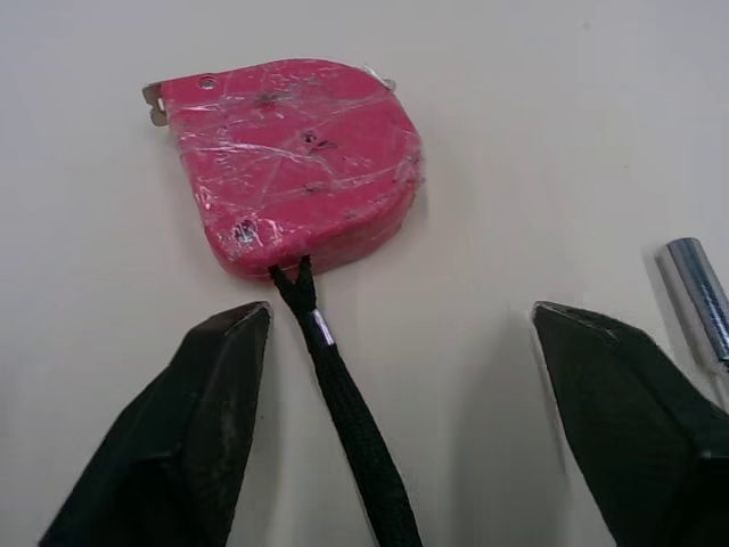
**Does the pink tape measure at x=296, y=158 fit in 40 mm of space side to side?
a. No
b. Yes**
a

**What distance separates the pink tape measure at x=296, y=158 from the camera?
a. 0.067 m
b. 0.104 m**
b

